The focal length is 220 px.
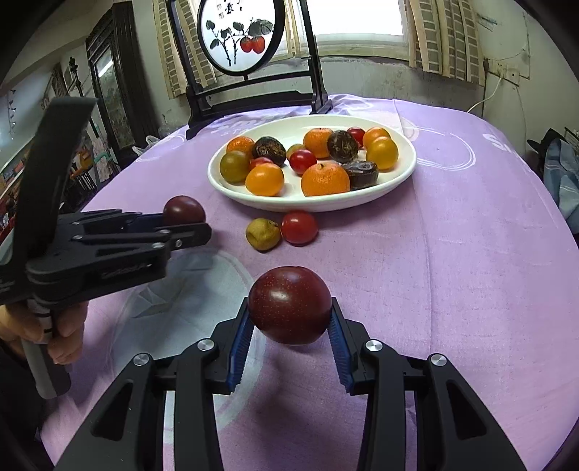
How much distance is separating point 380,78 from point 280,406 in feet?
3.778

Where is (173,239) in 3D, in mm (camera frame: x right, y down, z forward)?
(-80, -5, 137)

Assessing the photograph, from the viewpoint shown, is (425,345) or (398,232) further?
(398,232)

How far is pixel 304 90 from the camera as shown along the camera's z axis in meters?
0.921

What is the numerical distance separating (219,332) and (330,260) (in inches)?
4.30

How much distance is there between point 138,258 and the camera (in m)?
0.090

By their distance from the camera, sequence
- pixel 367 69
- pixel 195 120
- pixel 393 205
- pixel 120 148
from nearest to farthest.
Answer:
pixel 393 205
pixel 195 120
pixel 367 69
pixel 120 148

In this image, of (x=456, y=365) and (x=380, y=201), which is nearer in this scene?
(x=456, y=365)

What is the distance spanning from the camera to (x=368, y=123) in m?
0.293

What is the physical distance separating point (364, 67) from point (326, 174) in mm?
980

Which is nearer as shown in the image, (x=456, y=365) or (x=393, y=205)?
(x=456, y=365)

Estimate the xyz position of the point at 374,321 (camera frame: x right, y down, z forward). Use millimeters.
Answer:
(55, 49, 134)

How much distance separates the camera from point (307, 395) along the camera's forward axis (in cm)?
10.9

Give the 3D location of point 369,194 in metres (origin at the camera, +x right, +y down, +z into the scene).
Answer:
(0.063, -0.042, 0.169)

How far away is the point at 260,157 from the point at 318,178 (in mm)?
91

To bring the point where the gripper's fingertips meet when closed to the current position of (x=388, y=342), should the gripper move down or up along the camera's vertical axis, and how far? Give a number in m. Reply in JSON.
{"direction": "down", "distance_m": 0.024}

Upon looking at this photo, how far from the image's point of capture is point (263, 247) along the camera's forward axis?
18.5 cm

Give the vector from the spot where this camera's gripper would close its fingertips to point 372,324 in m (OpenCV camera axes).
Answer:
(0.052, 0.014, 0.004)

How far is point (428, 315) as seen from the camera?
0.412 ft

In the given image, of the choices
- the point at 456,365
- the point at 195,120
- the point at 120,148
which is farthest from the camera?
the point at 120,148

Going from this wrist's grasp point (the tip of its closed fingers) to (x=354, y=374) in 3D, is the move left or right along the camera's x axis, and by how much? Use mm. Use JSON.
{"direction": "right", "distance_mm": 21}

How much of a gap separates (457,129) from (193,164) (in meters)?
0.504

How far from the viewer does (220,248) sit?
201mm

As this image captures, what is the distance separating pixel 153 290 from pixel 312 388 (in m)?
0.164

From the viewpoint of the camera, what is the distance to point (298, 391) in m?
0.112

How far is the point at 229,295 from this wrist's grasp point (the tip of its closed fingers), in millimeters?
61

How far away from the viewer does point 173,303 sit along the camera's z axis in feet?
0.549
